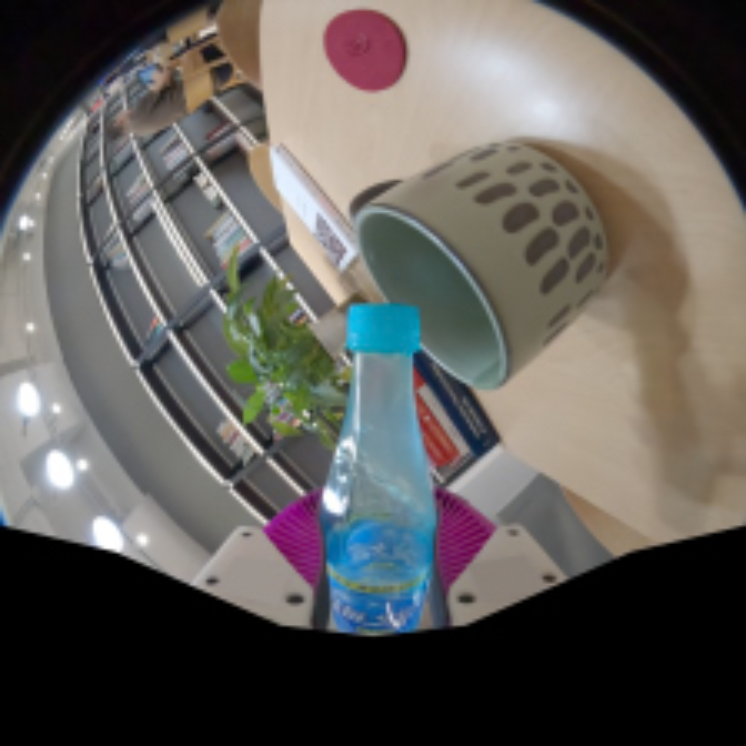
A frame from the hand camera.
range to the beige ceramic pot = 8.1 cm
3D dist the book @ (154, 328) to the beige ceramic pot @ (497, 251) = 223.0 cm
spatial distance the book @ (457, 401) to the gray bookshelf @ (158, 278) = 236.6 cm
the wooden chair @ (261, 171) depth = 67.0 cm
